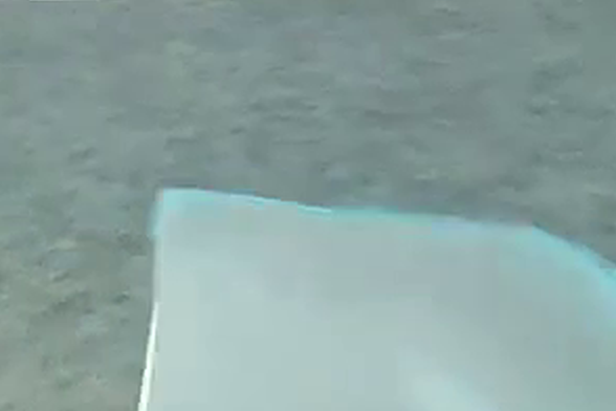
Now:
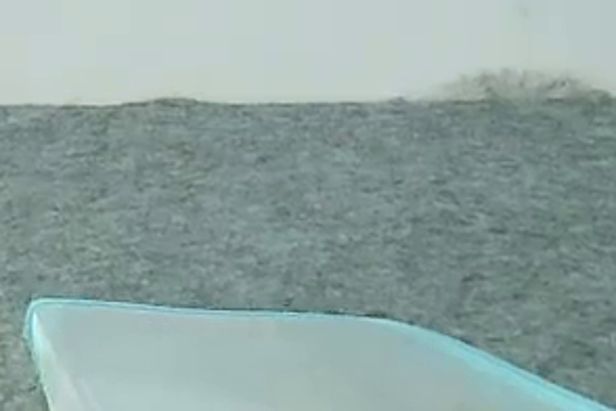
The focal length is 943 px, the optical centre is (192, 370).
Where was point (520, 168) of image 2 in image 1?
[375, 52]
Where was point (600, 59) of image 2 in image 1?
out of view
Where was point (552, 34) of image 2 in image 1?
out of view
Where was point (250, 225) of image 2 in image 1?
[103, 130]
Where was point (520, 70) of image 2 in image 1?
out of view
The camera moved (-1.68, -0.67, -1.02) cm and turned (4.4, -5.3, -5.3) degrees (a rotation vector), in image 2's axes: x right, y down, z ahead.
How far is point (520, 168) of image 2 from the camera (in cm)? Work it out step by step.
In image 1: (375, 52)
Lens distortion: small
Corrected for the turn = (375, 52) rotated by (-4.4, 5.3, 5.3) degrees = (488, 146)
Disparity in x = 488 − 520 = -32 px
Pixels from centre = 488 − 192 = 296 px
Depth = (focal length × move right − pixels from centre × move ahead) / disparity = (943 × (-1.68) − 296 × (-1.02)) / (-32) = (-1584.24 − (-301.92)) / (-32) = -1282.32 / (-32) = 40.1 cm
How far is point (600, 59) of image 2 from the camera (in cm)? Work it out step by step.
In image 1: out of view, so can't triangulate
Depth ≈ 42.9 cm
